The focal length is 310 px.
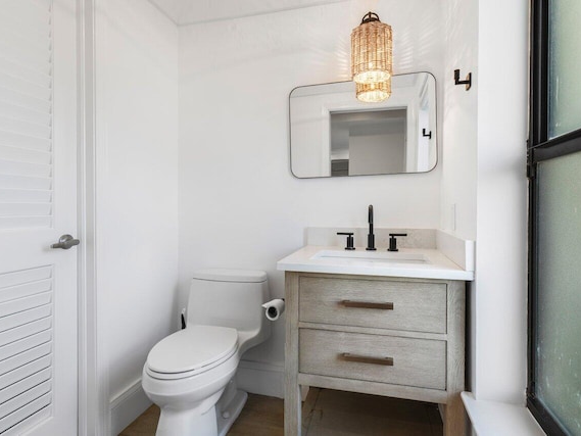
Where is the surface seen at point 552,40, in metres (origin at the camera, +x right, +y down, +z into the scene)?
(0.78, -0.53, 0.90)

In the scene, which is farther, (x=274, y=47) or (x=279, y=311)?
(x=274, y=47)

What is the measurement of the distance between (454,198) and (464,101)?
1.30 ft

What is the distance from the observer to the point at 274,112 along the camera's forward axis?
1900mm

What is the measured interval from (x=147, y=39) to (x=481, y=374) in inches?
89.6

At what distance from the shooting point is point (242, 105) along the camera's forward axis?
6.40 feet

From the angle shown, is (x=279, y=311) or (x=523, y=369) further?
(x=279, y=311)

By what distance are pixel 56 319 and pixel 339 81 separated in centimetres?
184

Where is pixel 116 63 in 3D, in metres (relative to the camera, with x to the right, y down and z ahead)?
(-0.88, -0.78, 1.60)

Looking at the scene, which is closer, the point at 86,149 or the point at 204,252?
the point at 86,149

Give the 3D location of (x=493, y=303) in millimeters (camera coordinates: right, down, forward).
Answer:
(686, 289, 1030)

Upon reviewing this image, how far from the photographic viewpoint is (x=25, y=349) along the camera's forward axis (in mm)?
1273

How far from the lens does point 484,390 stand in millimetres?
1041

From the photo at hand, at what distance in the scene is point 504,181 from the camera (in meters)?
1.02

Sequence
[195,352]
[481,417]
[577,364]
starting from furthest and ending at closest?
[195,352] > [481,417] > [577,364]

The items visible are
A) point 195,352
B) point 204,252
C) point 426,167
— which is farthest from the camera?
point 204,252

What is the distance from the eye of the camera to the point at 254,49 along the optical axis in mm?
1930

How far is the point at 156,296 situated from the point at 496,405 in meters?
1.73

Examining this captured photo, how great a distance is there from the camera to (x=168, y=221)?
1.99 meters

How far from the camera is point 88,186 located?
1.48 m

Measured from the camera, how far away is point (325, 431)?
1.49 meters

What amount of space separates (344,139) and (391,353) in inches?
45.0

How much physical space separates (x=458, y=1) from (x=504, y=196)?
88cm
